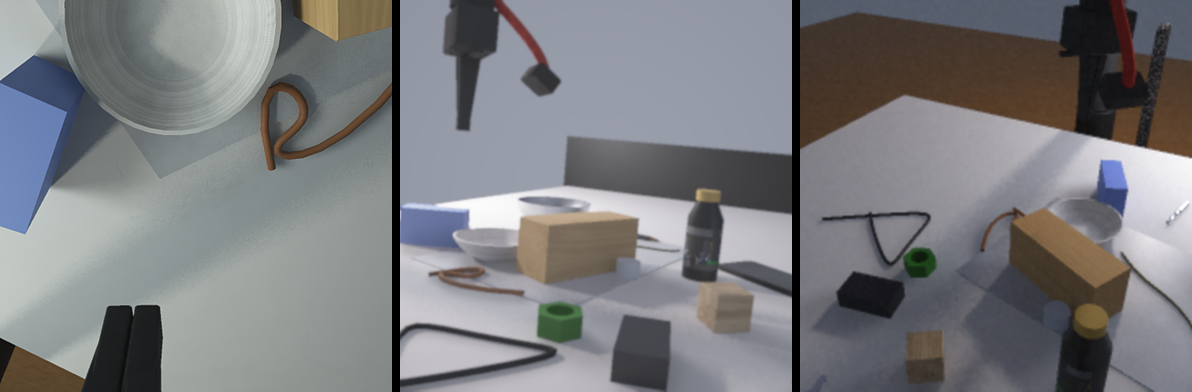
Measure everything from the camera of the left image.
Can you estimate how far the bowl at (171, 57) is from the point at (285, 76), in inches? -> 2.9 inches
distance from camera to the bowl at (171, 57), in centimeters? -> 21.8 centimeters
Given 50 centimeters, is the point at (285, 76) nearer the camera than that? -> yes
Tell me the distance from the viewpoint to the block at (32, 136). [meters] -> 0.192 meters
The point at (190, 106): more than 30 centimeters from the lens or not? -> no
